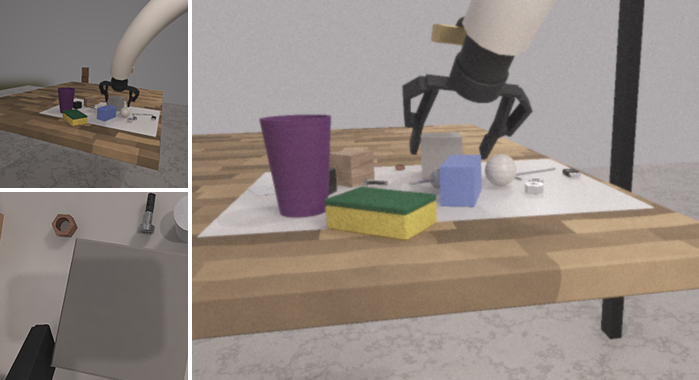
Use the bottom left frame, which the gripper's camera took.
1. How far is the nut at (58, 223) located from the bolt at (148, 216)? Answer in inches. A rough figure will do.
About 2 inches apart.
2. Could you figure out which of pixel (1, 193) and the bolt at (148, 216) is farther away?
That's pixel (1, 193).
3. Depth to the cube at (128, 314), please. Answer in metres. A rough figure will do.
Around 0.12 metres.
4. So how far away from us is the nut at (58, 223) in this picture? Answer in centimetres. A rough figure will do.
It's about 19 centimetres away.
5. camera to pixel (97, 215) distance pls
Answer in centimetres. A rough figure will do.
Approximately 19 centimetres.
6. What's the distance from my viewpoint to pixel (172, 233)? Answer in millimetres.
I'd estimate 170 millimetres.
